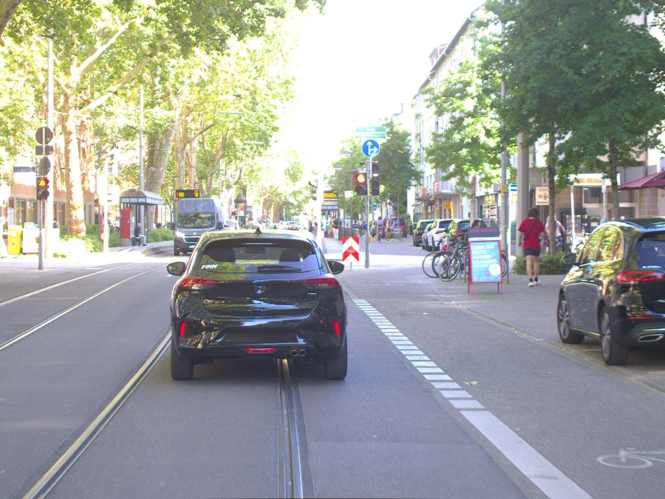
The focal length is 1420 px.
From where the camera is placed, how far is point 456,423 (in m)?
11.0

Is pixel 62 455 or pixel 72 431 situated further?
pixel 72 431

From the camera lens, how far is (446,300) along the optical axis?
27585 mm

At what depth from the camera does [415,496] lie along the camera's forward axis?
8120mm

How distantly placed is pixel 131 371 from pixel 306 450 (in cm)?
528

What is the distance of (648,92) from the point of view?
97.3ft

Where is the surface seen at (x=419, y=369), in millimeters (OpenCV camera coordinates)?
(914, 1257, 15048)

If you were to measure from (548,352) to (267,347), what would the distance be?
555 centimetres

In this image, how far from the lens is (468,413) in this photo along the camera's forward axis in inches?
464

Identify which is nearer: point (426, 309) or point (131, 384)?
point (131, 384)

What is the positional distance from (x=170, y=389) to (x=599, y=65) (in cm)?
1938

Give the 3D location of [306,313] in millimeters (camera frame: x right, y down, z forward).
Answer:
(-238, 571, 12825)

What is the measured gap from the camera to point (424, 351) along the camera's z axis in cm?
1721

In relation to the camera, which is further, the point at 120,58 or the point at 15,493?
the point at 120,58

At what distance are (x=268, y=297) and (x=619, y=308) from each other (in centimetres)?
469

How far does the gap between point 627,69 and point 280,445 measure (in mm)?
21038

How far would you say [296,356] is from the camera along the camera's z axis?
41.9ft

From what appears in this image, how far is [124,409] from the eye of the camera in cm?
1175

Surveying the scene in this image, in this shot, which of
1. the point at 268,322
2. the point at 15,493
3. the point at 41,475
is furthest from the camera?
the point at 268,322

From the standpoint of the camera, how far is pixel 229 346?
12751 mm

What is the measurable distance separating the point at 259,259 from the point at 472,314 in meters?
11.3

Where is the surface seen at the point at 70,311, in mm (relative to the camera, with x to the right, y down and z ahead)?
(-4430, 1048, 24069)

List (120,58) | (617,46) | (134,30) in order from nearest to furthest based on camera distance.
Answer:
1. (617,46)
2. (134,30)
3. (120,58)
